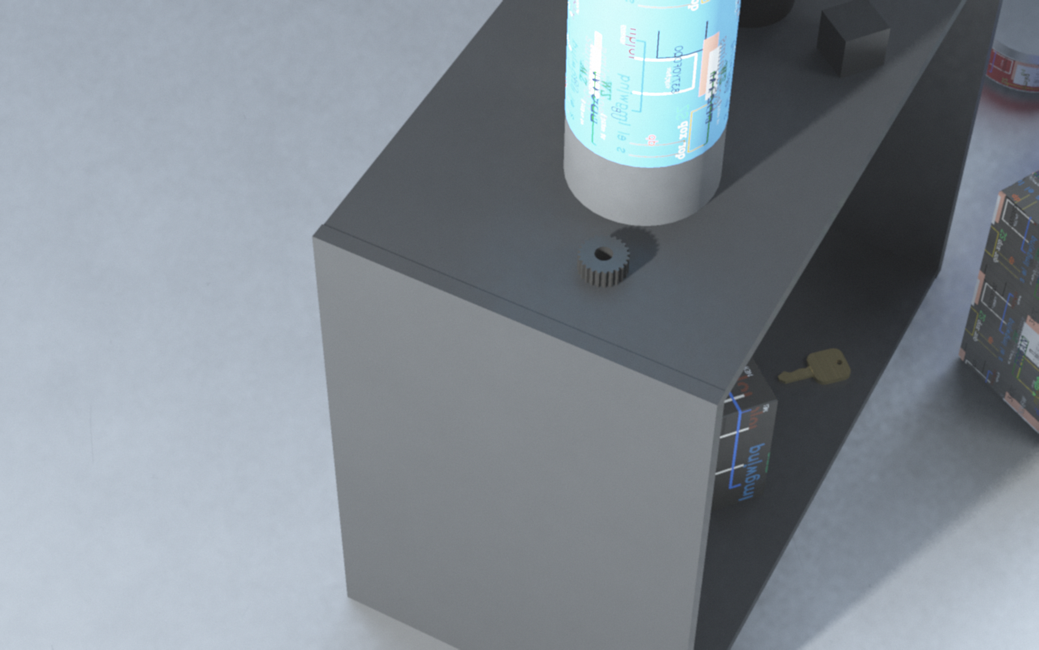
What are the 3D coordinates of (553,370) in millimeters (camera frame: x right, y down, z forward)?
(16, 21, 1029)

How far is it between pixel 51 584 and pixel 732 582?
393mm

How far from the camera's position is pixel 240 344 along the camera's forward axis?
1407 millimetres

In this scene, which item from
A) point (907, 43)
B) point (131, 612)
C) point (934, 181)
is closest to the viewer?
point (907, 43)

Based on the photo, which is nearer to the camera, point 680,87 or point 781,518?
point 680,87

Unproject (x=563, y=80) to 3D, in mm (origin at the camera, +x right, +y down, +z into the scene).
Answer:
(22, -122, 1117)

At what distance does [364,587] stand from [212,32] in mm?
495

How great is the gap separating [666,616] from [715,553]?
0.562 ft

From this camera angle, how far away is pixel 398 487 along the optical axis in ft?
3.85

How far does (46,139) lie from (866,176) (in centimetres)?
55.2

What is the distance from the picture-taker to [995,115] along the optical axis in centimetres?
154.0

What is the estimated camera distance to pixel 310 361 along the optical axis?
4.587 ft

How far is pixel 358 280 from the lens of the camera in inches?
41.57

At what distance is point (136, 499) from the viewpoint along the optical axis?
133.1 cm

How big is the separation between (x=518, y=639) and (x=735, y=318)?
28.7 centimetres

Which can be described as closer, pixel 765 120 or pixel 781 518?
pixel 765 120

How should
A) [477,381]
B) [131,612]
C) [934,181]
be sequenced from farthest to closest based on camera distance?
[934,181] → [131,612] → [477,381]

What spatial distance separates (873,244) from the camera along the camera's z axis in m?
1.45

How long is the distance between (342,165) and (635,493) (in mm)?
508

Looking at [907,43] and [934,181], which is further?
[934,181]

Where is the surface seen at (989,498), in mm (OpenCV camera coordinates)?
(280, 103, 1335)

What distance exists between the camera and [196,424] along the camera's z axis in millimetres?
1366

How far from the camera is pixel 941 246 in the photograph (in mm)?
1422
